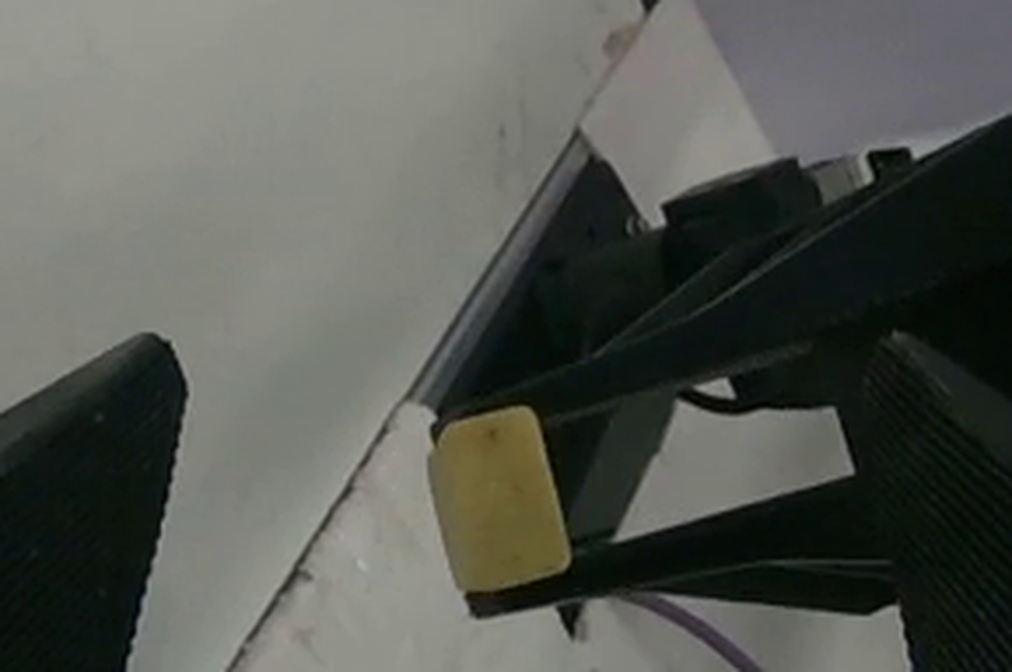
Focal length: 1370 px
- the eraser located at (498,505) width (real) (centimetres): 1.6
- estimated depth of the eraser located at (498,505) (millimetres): 180
